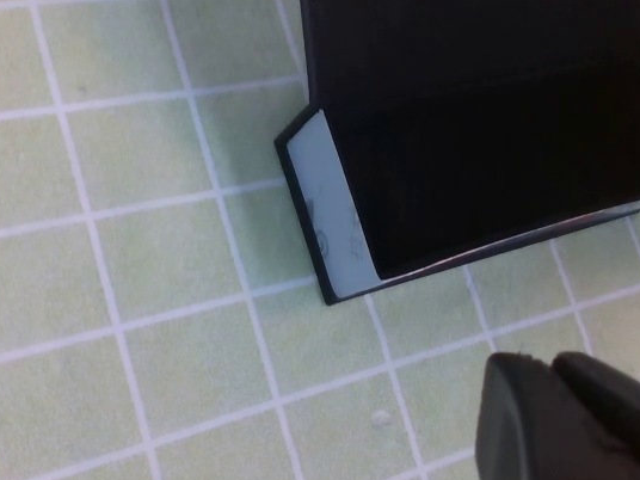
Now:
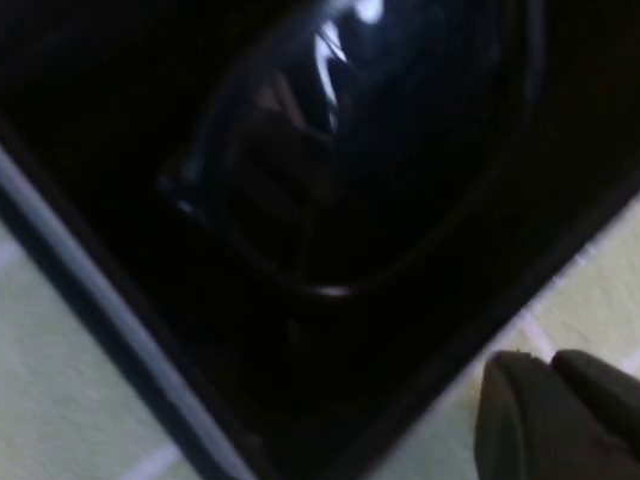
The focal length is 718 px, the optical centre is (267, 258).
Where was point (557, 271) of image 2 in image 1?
[499, 238]
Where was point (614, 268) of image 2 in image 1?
[521, 285]
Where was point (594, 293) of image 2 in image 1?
[509, 292]
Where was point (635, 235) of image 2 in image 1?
[533, 276]
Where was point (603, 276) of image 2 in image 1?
[515, 287]
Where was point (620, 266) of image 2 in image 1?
[523, 286]
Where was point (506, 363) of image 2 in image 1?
on the gripper
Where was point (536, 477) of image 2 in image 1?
on the gripper
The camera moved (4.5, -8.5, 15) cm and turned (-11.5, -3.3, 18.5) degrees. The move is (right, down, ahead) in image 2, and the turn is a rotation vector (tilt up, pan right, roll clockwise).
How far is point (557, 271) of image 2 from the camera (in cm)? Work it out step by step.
Match in image 1: (499, 238)
Lens distortion: small
Without the rotation = (499, 238) rotated by (11.5, 3.3, -18.5) degrees = (511, 7)
Parallax in y = 7 − 271 = -264 px
Pixels from centre = 7 − 258 = -251 px
Depth = (focal length × move down − pixels from centre × move ahead) / parallax = (718 × (-8.5) − (-251) × 15) / (-264) = (-6103 − (-3765)) / (-264) = -2338 / (-264) = 8.9 cm
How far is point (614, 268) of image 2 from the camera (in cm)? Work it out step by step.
Match in image 1: (521, 285)
Lens distortion: small
Without the rotation = (521, 285) rotated by (11.5, 3.3, -18.5) degrees = (546, 48)
Parallax in y = 48 − 268 = -220 px
Pixels from centre = 48 − 258 = -210 px
Depth = (focal length × move down − pixels from centre × move ahead) / parallax = (718 × (-8.5) − (-210) × 15) / (-220) = (-6103 − (-3150)) / (-220) = -2953 / (-220) = 13.4 cm
